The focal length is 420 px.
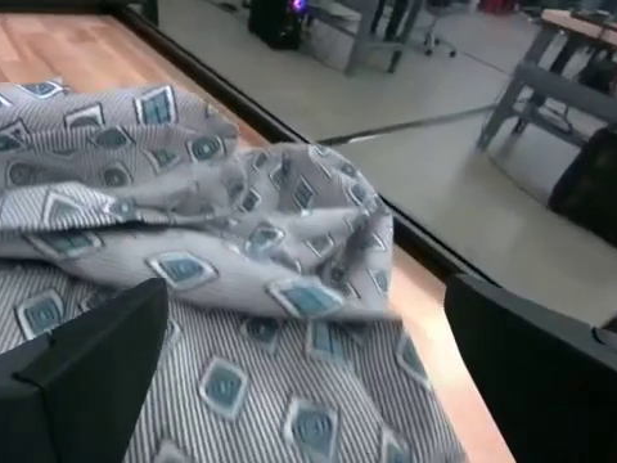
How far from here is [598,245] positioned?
2251 millimetres

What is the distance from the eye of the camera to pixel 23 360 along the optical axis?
5.9 cm

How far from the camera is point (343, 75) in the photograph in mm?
3160

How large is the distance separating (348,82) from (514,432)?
318.0 centimetres

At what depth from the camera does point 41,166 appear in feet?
0.52

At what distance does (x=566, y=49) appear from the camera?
257.3cm

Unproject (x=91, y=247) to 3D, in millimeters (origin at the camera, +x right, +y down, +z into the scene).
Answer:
(-74, 6, 138)

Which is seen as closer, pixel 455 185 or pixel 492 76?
pixel 455 185

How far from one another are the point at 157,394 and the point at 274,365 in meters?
0.04

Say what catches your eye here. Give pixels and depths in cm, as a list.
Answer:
- grey cloth [126, 257]: 13.9 cm

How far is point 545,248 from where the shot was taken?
6.849ft

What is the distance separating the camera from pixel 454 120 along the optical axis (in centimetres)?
305.7

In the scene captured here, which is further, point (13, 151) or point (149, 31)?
point (149, 31)

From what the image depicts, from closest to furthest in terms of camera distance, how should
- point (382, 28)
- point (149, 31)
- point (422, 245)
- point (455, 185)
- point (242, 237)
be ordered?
1. point (242, 237)
2. point (422, 245)
3. point (149, 31)
4. point (455, 185)
5. point (382, 28)

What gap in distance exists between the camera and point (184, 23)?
10.403ft

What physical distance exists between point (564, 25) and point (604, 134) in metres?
0.65

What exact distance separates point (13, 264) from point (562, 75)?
120.47 inches

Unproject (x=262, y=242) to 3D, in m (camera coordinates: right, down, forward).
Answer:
(-0.024, 0.006, 0.218)
